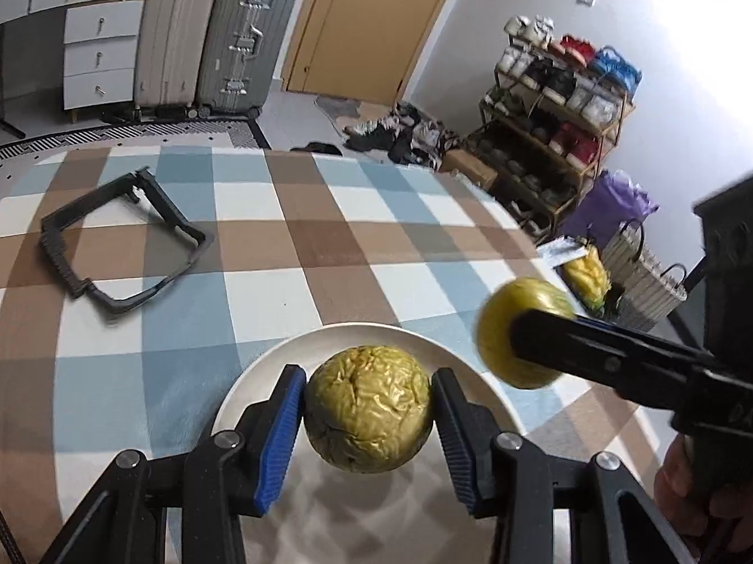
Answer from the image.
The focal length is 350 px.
Question: With fingers that open to 2 centimeters, is the wrinkled yellow-green fruit seen at (x=366, y=420) narrow enough for the gripper to close around it?
Answer: Nope.

Question: In this photo, would you say the plate seen at (x=360, y=556) is down or up from the wrinkled yellow-green fruit seen at (x=366, y=420)?
Answer: Down.

Question: With the wrinkled yellow-green fruit seen at (x=366, y=420) as the destination, does the plate seen at (x=360, y=556) travel closer to the camera or farther from the camera?
Answer: Closer.

